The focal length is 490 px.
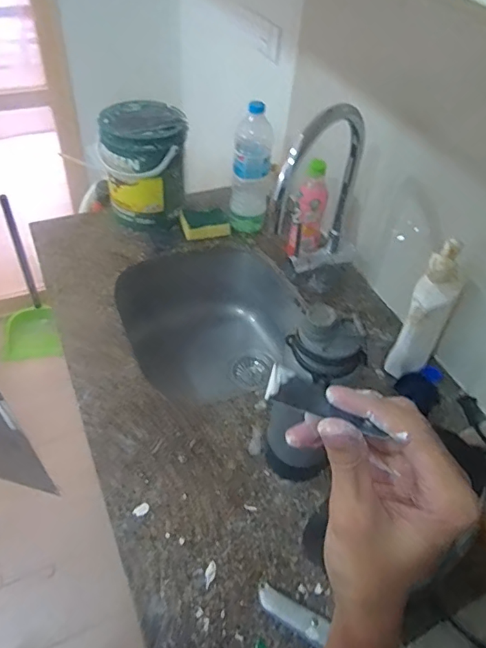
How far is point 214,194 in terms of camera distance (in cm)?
119.3

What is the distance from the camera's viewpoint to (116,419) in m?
0.747

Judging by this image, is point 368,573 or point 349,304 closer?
point 368,573

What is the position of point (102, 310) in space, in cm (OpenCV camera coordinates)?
(-25.5, -2.4, 89.2)

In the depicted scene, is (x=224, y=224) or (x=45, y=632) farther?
(x=45, y=632)

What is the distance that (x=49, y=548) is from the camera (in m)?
1.428

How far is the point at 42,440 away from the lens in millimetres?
1665

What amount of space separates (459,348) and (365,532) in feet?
2.250

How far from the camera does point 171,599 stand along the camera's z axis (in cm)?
58.3

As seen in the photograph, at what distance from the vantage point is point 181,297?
114.2 centimetres

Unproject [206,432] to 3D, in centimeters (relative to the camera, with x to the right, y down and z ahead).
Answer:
(-5.5, 16.4, 74.5)

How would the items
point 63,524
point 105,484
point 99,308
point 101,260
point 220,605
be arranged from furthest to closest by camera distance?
point 63,524
point 101,260
point 99,308
point 105,484
point 220,605

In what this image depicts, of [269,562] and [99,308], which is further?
[99,308]

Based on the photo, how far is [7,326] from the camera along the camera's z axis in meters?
2.014

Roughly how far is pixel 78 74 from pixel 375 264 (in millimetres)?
1128

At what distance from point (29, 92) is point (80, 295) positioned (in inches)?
38.15

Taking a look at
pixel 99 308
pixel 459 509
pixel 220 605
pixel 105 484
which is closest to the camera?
pixel 459 509

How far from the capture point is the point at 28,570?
139.7 cm

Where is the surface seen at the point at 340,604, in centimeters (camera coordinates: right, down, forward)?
(5.3, 15.3, 26.7)

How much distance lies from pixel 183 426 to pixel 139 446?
0.237 ft

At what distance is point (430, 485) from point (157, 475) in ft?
1.706

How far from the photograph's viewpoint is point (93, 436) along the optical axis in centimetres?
73.5

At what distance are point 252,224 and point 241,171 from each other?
12.4 centimetres
